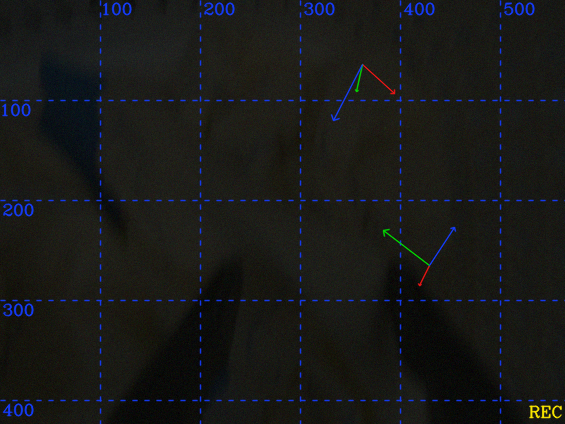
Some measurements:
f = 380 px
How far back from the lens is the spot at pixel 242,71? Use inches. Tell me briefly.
5.8 inches from the camera.
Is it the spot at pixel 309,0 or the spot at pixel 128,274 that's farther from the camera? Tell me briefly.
Probably the spot at pixel 309,0.
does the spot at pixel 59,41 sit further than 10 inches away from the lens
nope
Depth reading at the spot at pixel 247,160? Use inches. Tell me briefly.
The spot at pixel 247,160 sits about 4.9 inches away.
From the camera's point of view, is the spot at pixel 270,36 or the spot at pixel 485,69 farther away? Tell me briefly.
The spot at pixel 270,36, it's more distant.
